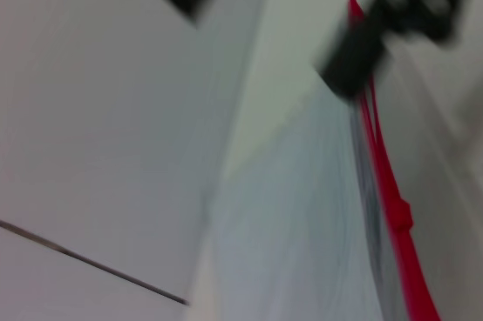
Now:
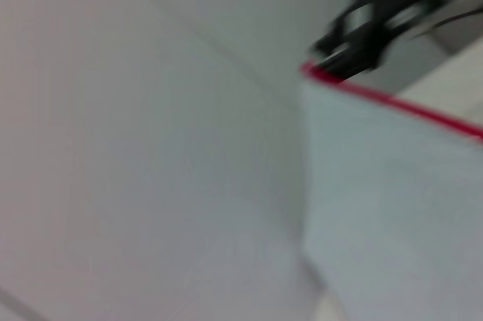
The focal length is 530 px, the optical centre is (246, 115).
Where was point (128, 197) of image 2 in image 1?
out of view
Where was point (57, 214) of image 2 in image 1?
out of view
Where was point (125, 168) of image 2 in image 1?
out of view
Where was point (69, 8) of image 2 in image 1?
out of view
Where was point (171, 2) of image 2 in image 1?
out of view
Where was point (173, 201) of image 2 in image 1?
[58, 19]
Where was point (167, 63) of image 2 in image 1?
out of view
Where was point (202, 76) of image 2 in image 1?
out of view
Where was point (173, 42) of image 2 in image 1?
out of view
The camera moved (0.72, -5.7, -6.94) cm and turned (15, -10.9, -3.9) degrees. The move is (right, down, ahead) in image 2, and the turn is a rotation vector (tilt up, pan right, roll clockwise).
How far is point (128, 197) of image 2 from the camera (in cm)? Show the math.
Same point in image 1: out of view, so can't triangulate
Estimated depth: about 55.3 cm
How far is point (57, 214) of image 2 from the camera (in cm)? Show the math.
Same point in image 1: out of view, so can't triangulate
Estimated depth: about 51.6 cm
